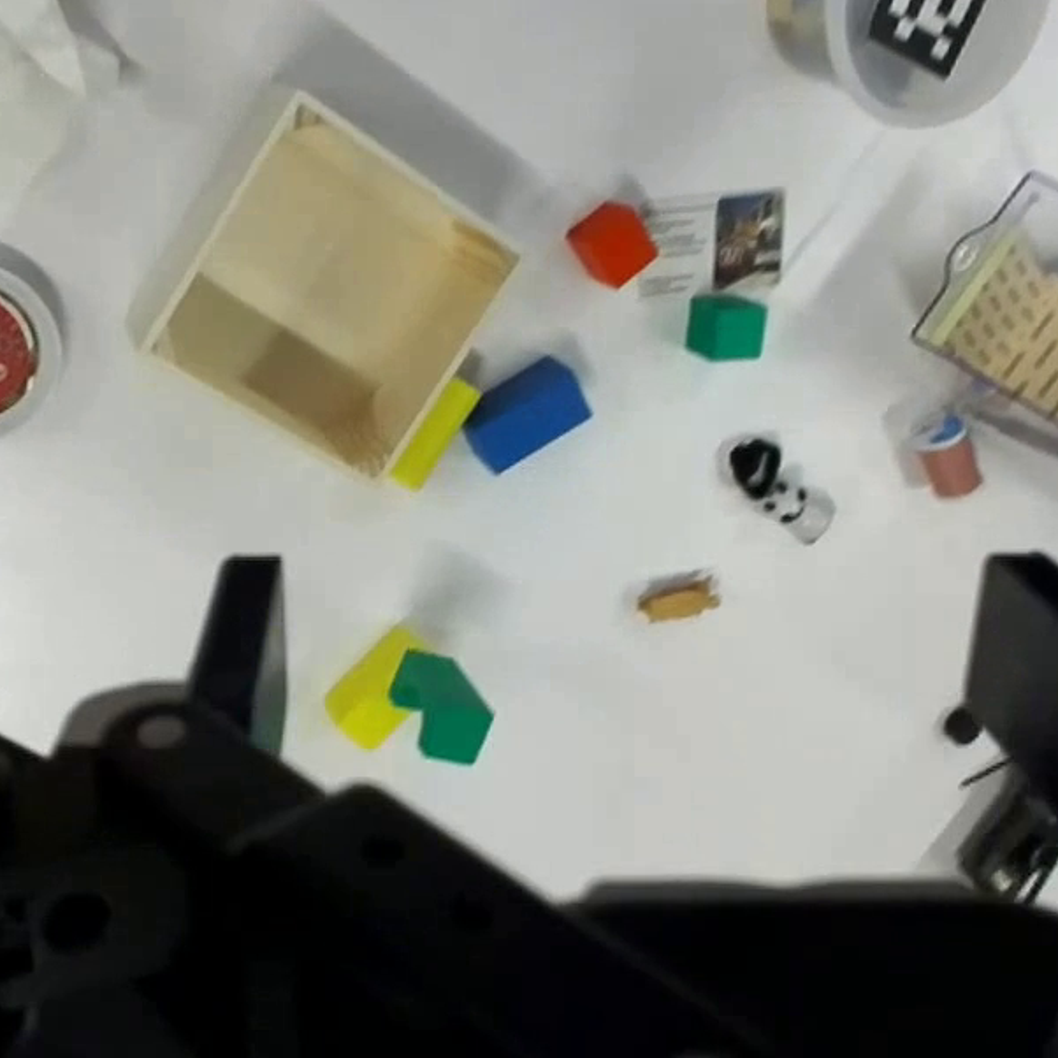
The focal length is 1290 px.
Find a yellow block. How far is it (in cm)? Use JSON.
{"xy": [362, 700], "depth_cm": 68.0}
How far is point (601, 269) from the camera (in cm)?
64.4
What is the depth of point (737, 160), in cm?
67.2
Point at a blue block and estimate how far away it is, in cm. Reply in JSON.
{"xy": [528, 415], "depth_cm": 65.1}
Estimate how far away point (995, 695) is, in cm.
15.4
